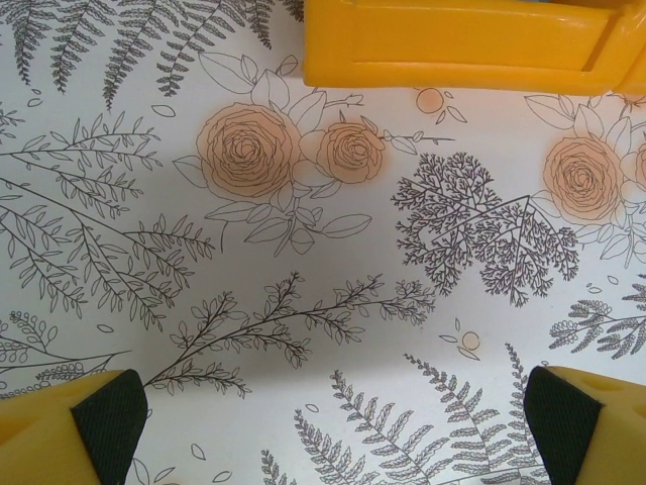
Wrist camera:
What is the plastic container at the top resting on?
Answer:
A white surface with a plant and flower print
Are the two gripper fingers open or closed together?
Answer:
Open, with a gap between them
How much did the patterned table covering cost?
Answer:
The photo can't show its price
For this image, determine the depth of the orange bin seen at x=464, y=45. (Unit: metres) Answer in a sentence.
Answer:
Seen from the camera, the orange bin seen at x=464, y=45 lies at a depth of 0.132 meters.
